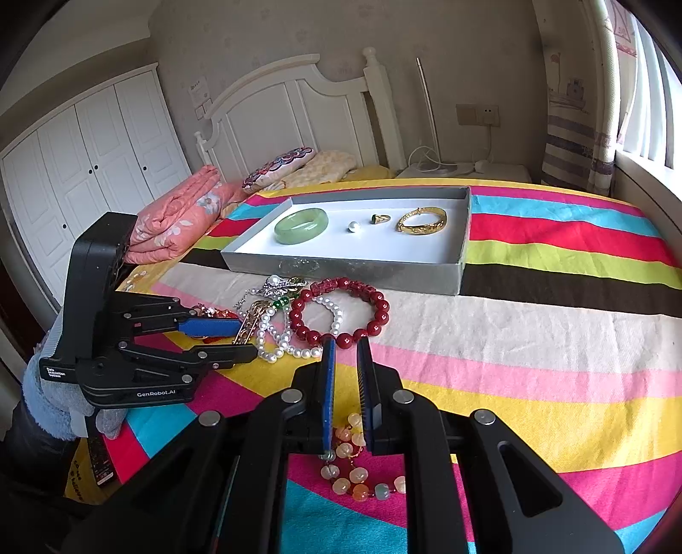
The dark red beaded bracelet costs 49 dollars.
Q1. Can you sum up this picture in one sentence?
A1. Black grippers are positioned around beaded jewelry on a brightly striped cloth, with a shallow tray holding more jewelry behind them in a bedroom.

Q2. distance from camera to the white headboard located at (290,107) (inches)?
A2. Around 43.9 inches

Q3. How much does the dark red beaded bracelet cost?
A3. The dark red beaded bracelet costs 49 dollars.

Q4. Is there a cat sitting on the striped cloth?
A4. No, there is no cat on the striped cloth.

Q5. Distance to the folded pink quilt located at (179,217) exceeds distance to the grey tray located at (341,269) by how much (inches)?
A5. Around 30.4 inches

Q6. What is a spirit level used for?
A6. A spirit level is used to check whether a surface is perfectly horizontal or vertical.

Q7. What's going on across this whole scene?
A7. In a bedroom, a colorful striped cloth is spread out with beaded bracelets and other jewelry on it, along with a grey-rimmed tray holding a green bangle, a gold-colored bracelet and small pieces. Two black grippers reach in from the left and the bottom, one of them held by a gloved hand. Behind are a white headboard, pillows, pink bedding, white wardrobe doors and a curtained window.

